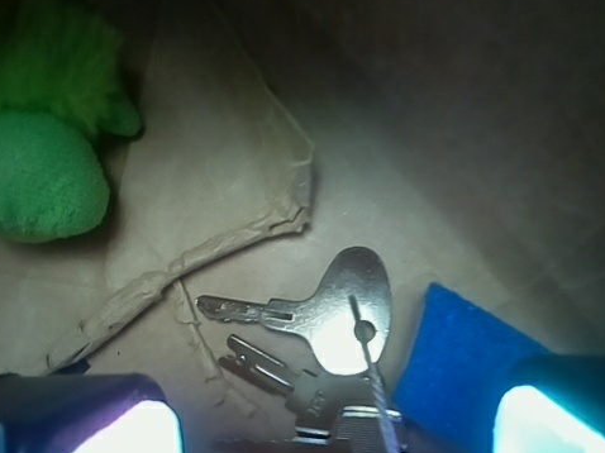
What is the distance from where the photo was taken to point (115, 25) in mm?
125

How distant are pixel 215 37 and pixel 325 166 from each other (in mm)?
51

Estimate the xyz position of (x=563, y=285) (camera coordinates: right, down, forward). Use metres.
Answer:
(0.062, 0.014, 0.095)

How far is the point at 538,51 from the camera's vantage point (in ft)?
0.252

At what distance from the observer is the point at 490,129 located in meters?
0.095

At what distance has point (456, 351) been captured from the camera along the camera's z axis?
89 mm

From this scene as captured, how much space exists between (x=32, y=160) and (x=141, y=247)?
3.4 centimetres

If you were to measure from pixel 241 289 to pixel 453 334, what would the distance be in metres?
0.054

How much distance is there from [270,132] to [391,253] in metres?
0.046

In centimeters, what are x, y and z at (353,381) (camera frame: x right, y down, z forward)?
(1.3, 3.9, 10.3)

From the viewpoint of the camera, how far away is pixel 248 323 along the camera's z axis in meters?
0.108

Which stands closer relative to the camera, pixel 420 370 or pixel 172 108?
pixel 420 370

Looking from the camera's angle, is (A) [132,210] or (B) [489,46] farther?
(A) [132,210]

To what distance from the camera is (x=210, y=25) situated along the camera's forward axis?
124 mm

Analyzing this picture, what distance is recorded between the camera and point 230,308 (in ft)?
0.358

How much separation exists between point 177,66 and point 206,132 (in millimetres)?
23

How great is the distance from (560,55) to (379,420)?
0.089 meters

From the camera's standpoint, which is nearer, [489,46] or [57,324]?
[489,46]

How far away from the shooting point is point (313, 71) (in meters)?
0.117

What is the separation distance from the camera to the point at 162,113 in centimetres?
12.1

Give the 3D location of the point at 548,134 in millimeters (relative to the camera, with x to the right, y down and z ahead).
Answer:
(52, -20, 85)
